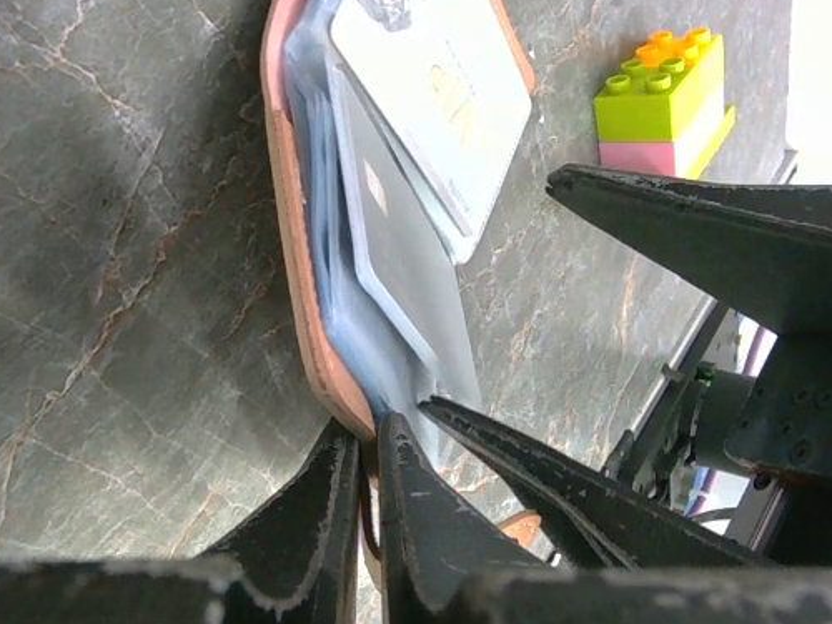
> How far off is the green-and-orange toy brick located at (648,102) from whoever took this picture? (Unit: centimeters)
Around 27.8 centimeters.
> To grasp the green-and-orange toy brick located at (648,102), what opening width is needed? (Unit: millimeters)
Around 35 millimeters.
